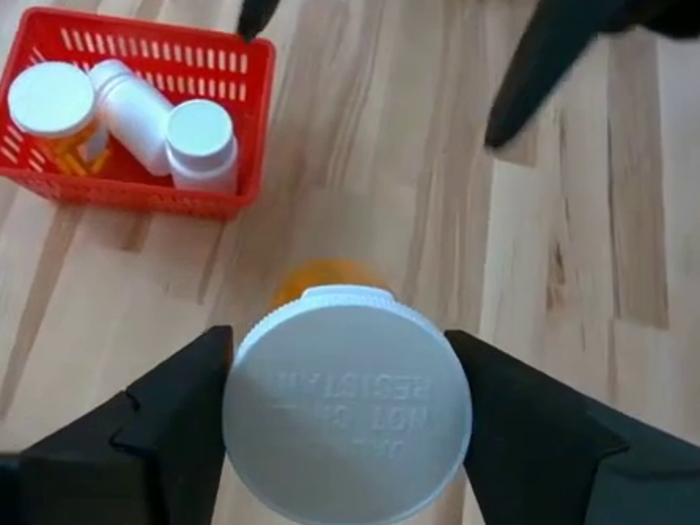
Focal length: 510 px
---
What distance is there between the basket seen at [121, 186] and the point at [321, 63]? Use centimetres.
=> 18.5
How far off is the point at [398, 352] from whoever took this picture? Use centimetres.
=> 9.0
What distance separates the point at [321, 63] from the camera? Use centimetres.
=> 38.5
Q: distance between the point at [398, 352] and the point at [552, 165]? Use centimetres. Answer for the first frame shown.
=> 34.7
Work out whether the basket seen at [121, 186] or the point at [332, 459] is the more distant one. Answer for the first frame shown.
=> basket seen at [121, 186]
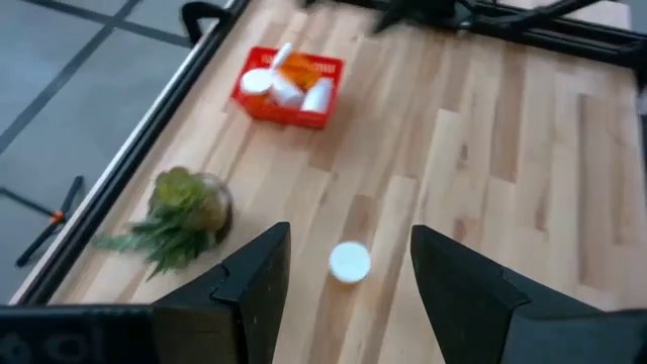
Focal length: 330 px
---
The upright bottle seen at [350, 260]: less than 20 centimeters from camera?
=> No.
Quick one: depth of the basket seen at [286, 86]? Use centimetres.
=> 49.0
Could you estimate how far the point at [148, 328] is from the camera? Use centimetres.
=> 3.5
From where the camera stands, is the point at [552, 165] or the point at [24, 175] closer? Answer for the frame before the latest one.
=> point at [24, 175]
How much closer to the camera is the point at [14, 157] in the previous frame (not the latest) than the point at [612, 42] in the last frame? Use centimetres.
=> 32.4
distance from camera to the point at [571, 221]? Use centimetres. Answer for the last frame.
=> 45.6
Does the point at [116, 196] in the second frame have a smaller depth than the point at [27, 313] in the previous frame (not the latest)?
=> No.
